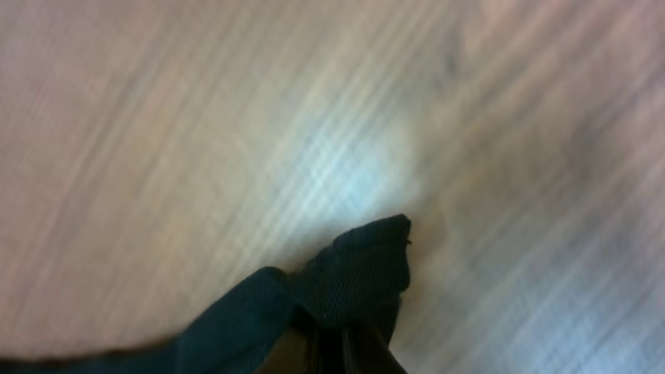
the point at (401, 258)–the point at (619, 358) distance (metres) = 0.075
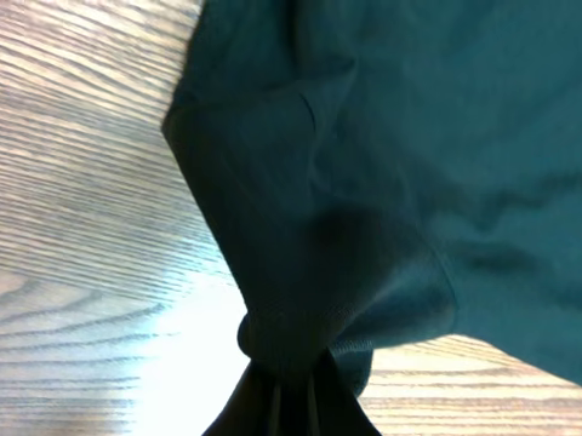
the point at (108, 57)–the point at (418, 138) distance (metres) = 0.154
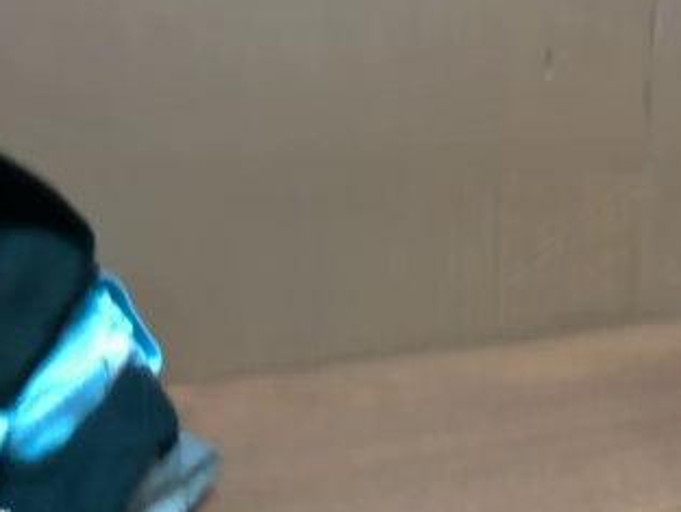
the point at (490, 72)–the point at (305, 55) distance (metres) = 0.155
